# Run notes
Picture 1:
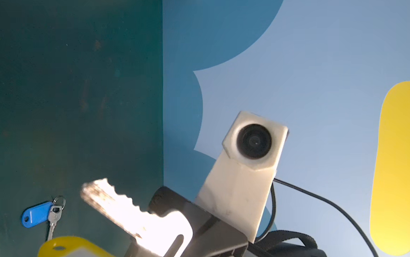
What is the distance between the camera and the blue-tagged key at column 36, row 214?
25 cm.

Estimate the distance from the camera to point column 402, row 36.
63 cm.

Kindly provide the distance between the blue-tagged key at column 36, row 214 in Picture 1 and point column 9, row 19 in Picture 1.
21 cm.

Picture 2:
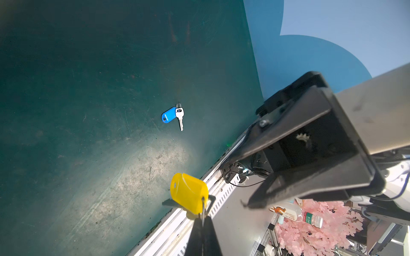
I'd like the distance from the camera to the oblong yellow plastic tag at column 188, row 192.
12 cm.

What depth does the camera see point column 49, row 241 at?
22 cm.

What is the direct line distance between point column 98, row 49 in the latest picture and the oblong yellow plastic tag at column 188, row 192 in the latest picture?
28 cm.

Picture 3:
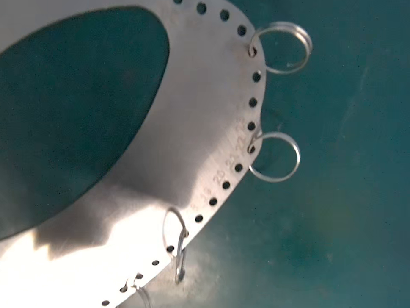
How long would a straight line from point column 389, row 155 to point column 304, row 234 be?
6 cm.

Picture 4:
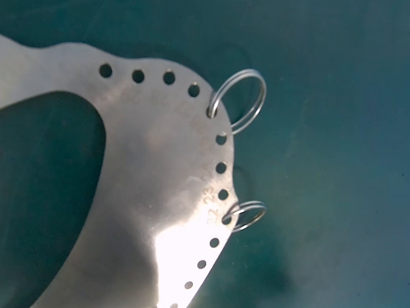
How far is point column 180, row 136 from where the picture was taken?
9 cm.

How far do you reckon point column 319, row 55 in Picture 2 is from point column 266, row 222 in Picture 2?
69 cm.

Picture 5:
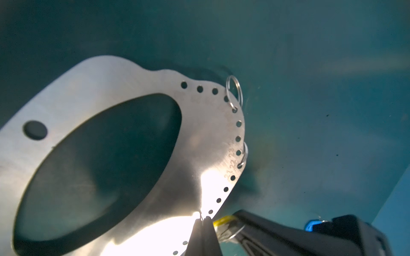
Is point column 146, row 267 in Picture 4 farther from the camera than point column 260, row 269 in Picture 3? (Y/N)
N.

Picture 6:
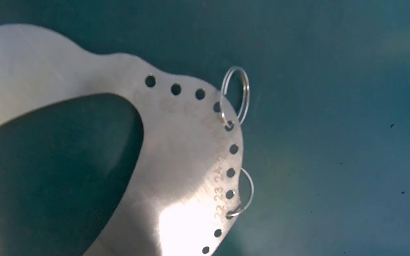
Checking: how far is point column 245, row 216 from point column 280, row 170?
3 cm.

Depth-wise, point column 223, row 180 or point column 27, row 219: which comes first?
Point column 27, row 219.

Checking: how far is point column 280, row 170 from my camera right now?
13 cm.

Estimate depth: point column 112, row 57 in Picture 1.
43 cm.

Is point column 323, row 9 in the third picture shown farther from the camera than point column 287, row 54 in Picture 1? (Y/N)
N.

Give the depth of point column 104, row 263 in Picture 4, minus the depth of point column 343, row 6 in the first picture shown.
-56 cm.

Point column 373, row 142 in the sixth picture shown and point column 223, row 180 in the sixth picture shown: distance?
12 cm.

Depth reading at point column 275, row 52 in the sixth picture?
11 cm.

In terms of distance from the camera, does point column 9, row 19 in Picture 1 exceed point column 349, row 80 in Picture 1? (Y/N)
N.

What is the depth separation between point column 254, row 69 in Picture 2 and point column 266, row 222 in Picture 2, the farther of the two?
16 cm.

